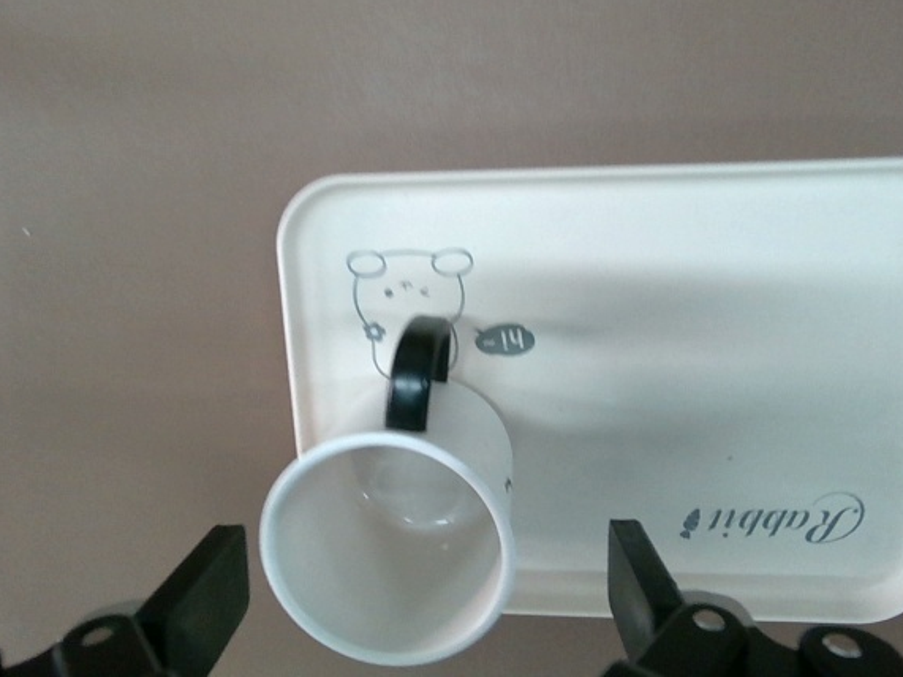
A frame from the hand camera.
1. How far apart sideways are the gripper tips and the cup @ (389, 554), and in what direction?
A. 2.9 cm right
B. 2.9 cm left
B.
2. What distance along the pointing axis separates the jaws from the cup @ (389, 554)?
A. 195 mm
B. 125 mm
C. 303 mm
B.
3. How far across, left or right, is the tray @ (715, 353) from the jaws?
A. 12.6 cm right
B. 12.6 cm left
A.
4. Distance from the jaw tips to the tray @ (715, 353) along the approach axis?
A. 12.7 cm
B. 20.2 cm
A.
